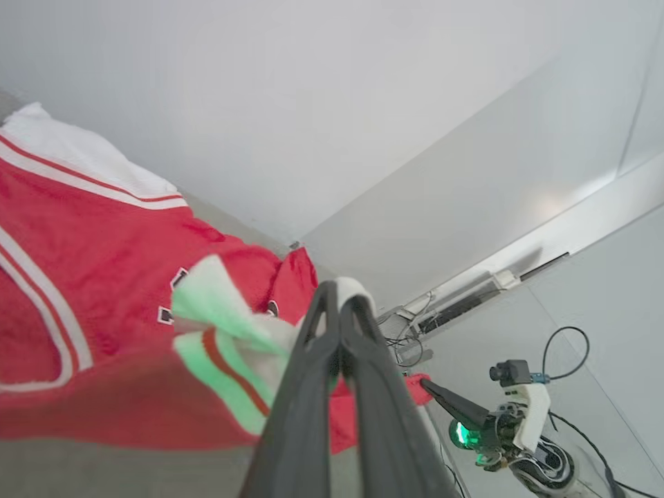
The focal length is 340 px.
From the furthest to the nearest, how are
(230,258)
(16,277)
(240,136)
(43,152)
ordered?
1. (240,136)
2. (230,258)
3. (43,152)
4. (16,277)

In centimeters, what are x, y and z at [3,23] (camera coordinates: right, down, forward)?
(-37.7, -25.9, 35.8)

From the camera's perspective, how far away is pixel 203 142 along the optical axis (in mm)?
577

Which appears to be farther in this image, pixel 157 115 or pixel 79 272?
pixel 157 115

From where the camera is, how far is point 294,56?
0.512 m

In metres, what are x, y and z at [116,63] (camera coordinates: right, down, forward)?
(-0.289, -0.249, 0.436)

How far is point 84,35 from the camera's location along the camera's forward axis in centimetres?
39.9

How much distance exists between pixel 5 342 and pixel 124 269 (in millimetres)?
95

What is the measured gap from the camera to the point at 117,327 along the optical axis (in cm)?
23.9

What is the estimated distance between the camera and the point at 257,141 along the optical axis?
614 millimetres

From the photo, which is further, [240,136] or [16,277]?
[240,136]

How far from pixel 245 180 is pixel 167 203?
0.337 m

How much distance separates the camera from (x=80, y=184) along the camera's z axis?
0.279 m

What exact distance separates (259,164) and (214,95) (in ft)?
0.529

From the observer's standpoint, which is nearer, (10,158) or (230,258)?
(10,158)

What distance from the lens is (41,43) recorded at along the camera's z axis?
0.388 m

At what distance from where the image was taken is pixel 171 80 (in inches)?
18.88

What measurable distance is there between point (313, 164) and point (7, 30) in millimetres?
484

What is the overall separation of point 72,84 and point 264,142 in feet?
0.951

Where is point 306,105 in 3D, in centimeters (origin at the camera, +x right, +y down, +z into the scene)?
(-4.7, -25.5, 58.7)

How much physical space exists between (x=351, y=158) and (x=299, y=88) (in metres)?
0.208

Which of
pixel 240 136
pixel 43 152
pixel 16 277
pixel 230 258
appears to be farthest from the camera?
pixel 240 136

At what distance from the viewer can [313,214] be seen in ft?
2.754
